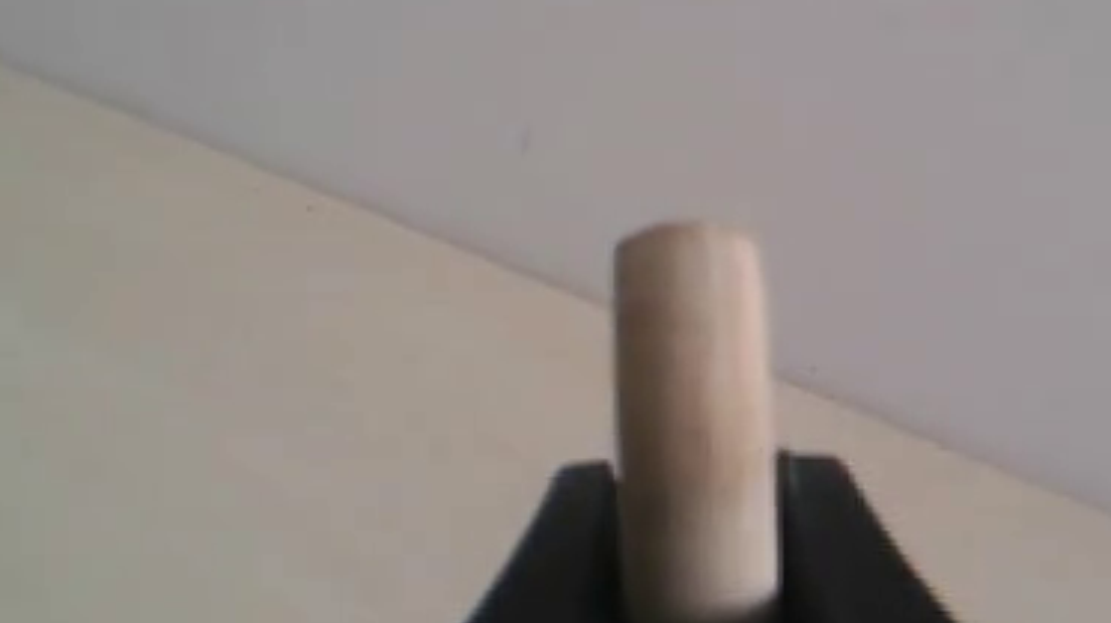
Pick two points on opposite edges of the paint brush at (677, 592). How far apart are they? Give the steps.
Real size ≈ 1.0 cm
Opposite edges: (623, 594), (777, 589)
Size in pixels = √((777 - 623)² + (594 - 589)²) = 154 px
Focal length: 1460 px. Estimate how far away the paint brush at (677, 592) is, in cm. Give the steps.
Distance = focal length · real size / size in pixels = 1460 · 1.0 / 154 = 9.5 cm
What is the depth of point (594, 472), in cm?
11.4
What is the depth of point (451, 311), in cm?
44.0
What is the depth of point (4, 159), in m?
0.431
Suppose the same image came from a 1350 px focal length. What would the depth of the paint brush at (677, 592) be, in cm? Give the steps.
Distance = focal length · real size / size in pixels = 1350 · 1.0 / 154 = 8.8 cm
